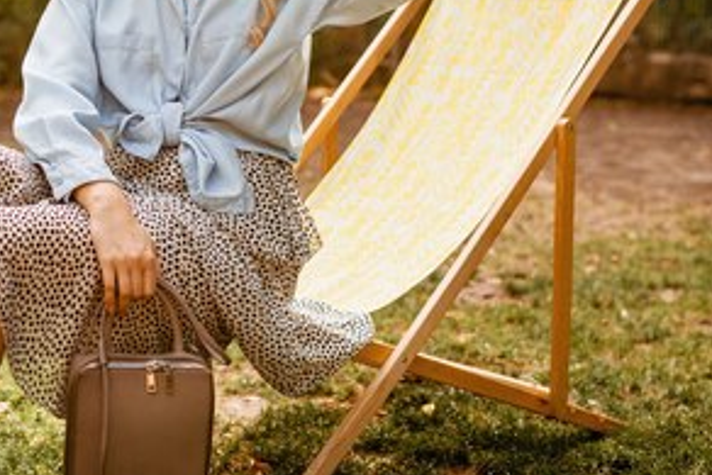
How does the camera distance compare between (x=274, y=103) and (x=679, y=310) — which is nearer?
(x=274, y=103)

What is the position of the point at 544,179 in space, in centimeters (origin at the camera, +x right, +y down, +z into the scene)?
(107, -34, 786)

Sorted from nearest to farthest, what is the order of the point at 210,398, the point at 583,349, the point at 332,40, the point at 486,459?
the point at 210,398 → the point at 486,459 → the point at 583,349 → the point at 332,40

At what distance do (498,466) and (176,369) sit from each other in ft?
3.76

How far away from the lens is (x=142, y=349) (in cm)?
257

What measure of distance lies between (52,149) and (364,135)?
1.53 meters

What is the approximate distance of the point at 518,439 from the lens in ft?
11.4

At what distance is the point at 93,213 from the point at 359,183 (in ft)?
4.75

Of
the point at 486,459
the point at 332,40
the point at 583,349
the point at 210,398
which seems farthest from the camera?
the point at 332,40

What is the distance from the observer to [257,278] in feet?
8.90

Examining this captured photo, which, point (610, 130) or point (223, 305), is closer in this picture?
point (223, 305)

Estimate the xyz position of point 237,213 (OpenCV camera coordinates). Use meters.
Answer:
(-0.24, -0.05, 2.75)

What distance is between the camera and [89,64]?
2.71 metres

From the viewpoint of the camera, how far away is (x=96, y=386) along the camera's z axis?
2.37 metres

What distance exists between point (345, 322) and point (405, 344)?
0.54 feet

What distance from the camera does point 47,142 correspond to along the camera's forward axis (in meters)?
2.52

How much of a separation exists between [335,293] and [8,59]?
12206 mm

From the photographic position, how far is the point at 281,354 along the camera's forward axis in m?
2.76

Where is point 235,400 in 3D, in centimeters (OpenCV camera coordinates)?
(-34, 46, 375)

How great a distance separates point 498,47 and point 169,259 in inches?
63.8

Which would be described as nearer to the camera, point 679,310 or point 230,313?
point 230,313

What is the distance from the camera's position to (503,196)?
322cm

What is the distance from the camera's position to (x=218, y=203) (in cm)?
271
